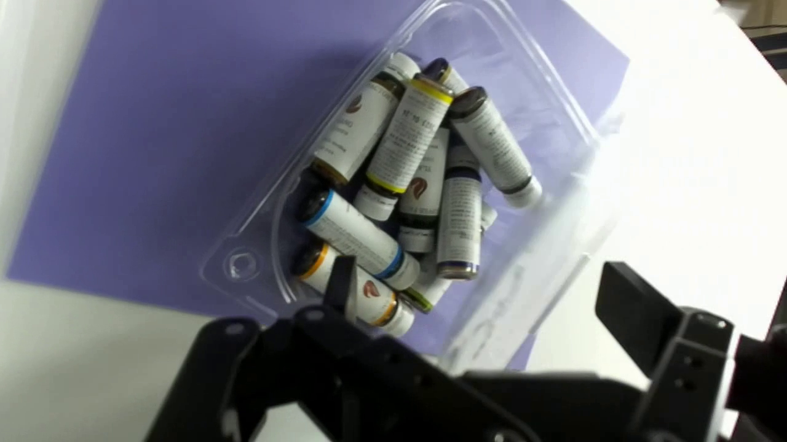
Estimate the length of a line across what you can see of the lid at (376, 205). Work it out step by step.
True size ~ 2.1 cm
Endpoints: (356, 196), (392, 212)
Size in pixels = sqrt((392 - 356)**2 + (212 - 196)**2) = 39 px
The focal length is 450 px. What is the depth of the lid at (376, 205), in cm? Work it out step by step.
Depth = focal length * true size / size in pixels = 450 * 2.1 / 39 = 24.2 cm
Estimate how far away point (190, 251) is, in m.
0.224
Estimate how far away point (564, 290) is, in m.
0.361
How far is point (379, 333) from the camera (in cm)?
26.8
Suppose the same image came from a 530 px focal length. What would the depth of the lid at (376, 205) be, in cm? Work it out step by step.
Depth = focal length * true size / size in pixels = 530 * 2.1 / 39 = 28.5 cm
